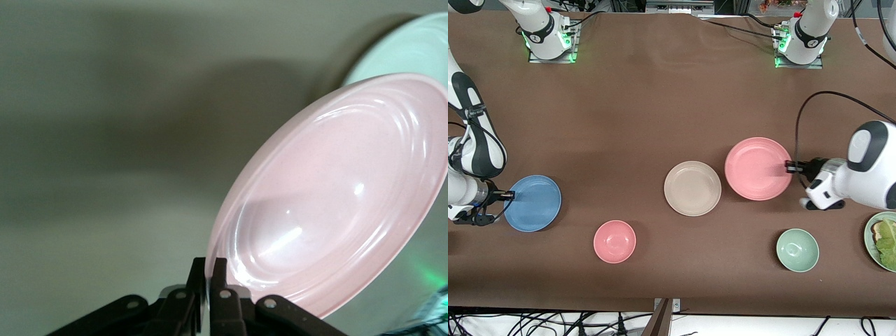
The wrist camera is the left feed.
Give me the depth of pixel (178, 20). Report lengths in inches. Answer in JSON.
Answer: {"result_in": 9.1}
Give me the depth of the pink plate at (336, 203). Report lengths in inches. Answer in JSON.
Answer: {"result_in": 7.1}
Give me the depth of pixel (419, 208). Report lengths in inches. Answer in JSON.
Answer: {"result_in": 7.9}
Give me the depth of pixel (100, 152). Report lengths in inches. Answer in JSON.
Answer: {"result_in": 10.9}
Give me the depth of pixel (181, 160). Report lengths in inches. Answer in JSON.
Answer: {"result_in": 12.2}
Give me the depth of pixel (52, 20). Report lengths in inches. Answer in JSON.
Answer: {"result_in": 8.2}
